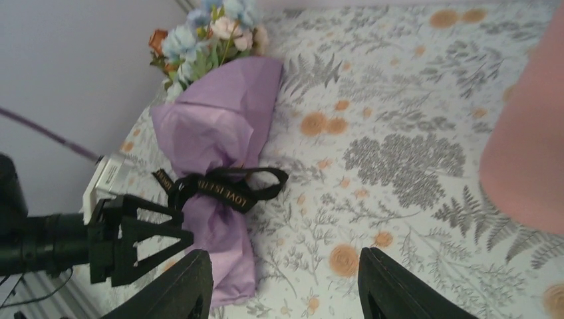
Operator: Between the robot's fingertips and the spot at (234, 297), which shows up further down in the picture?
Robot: The spot at (234, 297) is further down in the picture.
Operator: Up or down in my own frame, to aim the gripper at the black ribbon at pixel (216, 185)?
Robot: Move the gripper down.
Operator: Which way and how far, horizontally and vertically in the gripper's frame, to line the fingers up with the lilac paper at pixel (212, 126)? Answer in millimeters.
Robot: It's 122 mm left and 70 mm down in the gripper's frame.
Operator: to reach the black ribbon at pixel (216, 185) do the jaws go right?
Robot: no
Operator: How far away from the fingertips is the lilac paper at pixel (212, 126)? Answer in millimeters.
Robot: I'd put it at 379 mm.
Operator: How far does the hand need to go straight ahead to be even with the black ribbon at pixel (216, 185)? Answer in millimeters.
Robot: Approx. 287 mm.
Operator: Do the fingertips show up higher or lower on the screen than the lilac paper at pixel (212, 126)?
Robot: In the photo, the fingertips appear lower than the lilac paper at pixel (212, 126).
